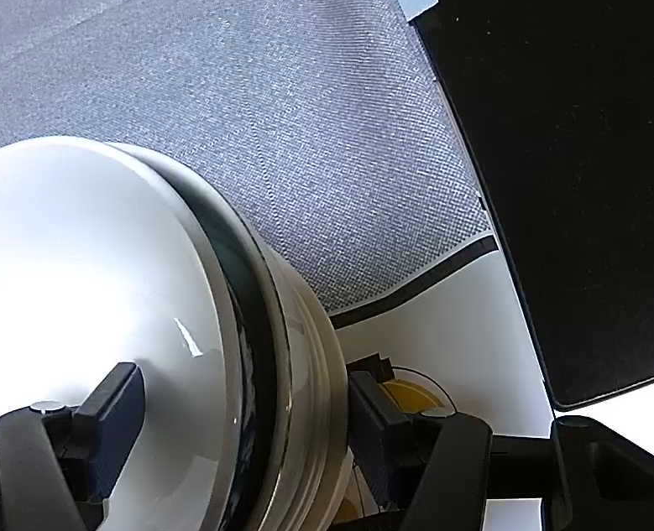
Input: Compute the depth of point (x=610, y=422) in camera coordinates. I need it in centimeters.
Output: 17.4 centimeters.
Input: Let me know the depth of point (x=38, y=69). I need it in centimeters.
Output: Estimated at 29.8 centimeters.
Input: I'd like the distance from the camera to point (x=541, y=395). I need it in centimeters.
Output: I'd say 17.2 centimeters.
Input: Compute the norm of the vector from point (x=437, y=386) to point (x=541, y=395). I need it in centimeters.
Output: ~3.3 centimeters
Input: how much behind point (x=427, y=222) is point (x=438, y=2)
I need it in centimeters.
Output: 4.6 centimeters behind.
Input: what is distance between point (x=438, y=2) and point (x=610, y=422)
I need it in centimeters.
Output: Straight line: 17.5 centimeters.
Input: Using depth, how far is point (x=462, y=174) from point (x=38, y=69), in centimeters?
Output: Just about 23.5 centimeters.
